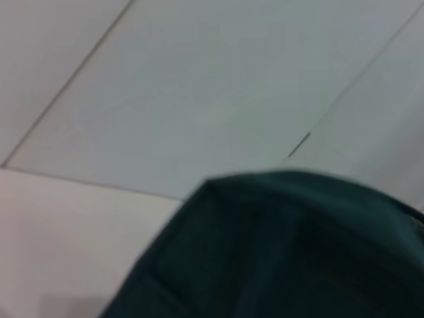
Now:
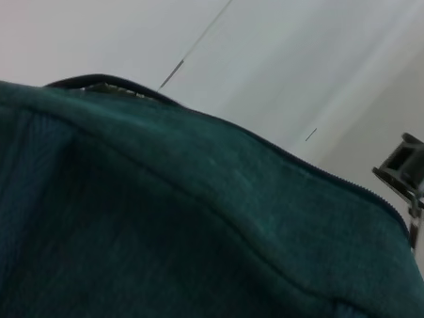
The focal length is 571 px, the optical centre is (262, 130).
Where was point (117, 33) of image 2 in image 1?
[257, 111]
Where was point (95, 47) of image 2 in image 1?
[237, 123]
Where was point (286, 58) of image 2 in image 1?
[403, 132]
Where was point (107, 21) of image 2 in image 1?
[250, 101]
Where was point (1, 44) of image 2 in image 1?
[167, 121]
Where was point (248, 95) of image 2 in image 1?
[365, 166]
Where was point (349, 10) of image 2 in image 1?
out of view
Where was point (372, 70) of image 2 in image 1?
out of view
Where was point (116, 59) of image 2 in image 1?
[253, 133]
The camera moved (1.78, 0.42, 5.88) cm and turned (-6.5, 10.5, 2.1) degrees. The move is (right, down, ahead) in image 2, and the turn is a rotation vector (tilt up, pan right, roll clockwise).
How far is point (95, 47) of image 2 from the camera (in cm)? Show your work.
In image 1: (237, 123)
Lens distortion: small
Corrected for the turn = (237, 123) rotated by (6.5, -10.5, -2.1) degrees = (128, 60)
Parallax in x = 128 - 95 = 33 px
Pixels from centre = 128 - 262 = -134 px
Depth = (focal length * move right - pixels from centre * move ahead) / parallax = (571 * 1.78 - (-134) * 5.88) / 33 = (1016.38 - (-787.92)) / 33 = 1804.3 / 33 = 54.7 cm
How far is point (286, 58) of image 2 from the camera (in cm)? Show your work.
In image 1: (403, 132)
Lens distortion: small
Corrected for the turn = (403, 132) rotated by (6.5, -10.5, -2.1) degrees = (295, 64)
Parallax in x = 295 - 286 = 9 px, too small to triangulate
Estimated depth ≈ 94.8 cm
